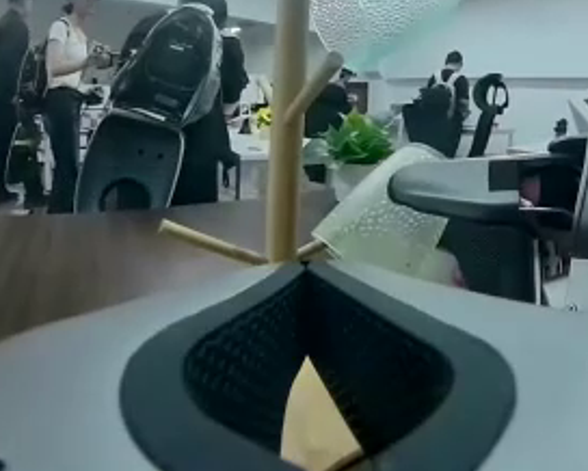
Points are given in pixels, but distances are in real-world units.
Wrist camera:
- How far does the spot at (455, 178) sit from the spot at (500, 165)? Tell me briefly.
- Around 2.7 centimeters.
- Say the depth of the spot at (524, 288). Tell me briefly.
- Roughly 18.7 centimeters.
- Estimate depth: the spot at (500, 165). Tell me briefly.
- 16.4 centimeters from the camera.
